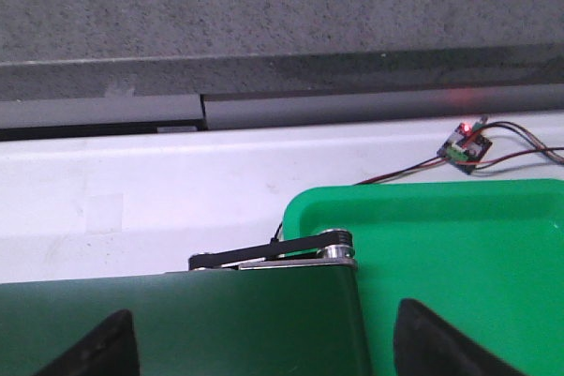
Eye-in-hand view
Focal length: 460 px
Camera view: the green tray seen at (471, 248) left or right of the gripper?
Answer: right
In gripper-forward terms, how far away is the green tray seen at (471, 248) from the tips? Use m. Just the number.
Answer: 0.252
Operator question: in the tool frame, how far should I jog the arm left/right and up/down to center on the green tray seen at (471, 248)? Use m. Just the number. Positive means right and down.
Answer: (0.168, 0.090)
